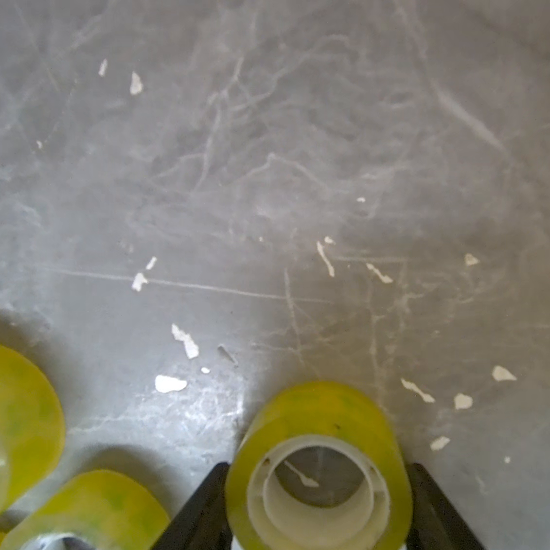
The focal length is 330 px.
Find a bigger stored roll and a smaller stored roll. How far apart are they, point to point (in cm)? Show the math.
Bigger stored roll: at (311, 543), depth ~ 8.9 cm
Smaller stored roll: at (104, 511), depth ~ 9.4 cm
Difference across the image ~ 6.0 cm
Depth difference = 9.4 - 8.9 = 0.5 cm
Straight-line distance = sqrt(difference across the image**2 + depth difference**2) = sqrt(6.0**2 + 0.5**2) = 6.0 cm
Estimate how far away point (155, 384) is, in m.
0.100
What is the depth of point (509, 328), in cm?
9.0
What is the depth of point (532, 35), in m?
0.079
